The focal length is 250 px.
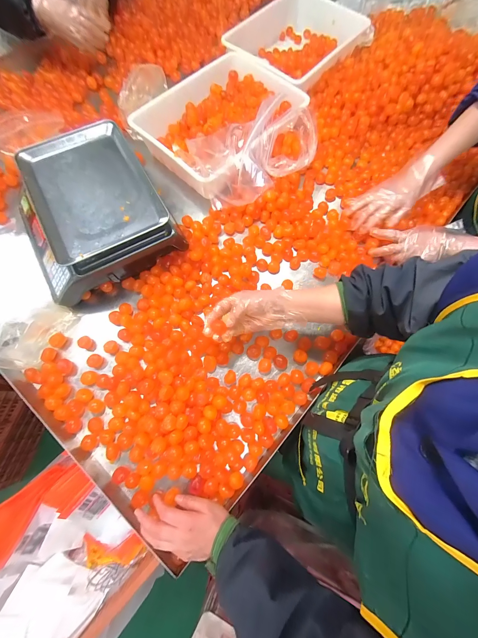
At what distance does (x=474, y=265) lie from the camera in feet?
0.917

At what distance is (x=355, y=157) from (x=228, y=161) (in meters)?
0.413

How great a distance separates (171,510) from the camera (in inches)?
15.88

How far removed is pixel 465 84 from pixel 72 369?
4.263ft

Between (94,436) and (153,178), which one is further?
(153,178)

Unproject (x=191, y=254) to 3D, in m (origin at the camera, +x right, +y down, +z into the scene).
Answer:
(-0.112, -0.153, 0.590)

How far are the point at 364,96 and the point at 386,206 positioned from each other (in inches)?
17.11

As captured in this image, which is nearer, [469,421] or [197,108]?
[469,421]

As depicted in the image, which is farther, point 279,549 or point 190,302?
point 190,302

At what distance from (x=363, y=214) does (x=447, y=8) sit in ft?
3.370

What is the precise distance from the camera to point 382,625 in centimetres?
19.6

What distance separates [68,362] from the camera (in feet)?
1.755

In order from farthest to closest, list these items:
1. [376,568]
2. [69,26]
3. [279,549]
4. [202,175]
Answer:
[69,26]
[202,175]
[279,549]
[376,568]

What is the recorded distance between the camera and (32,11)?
0.646 metres

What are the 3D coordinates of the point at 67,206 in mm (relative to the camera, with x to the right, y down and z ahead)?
(-359, -235, 516)

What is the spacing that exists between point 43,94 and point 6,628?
1.319 m

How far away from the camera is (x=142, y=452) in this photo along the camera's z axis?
19.06 inches

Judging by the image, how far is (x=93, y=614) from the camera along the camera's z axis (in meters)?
0.566

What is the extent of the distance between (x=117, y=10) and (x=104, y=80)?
0.240 m

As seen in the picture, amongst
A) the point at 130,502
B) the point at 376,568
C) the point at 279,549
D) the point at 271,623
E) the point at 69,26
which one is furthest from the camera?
the point at 69,26

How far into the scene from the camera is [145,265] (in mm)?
584

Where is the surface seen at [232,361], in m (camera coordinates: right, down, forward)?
(-0.016, 0.097, 0.562)

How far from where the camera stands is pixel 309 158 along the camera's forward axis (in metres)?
0.649
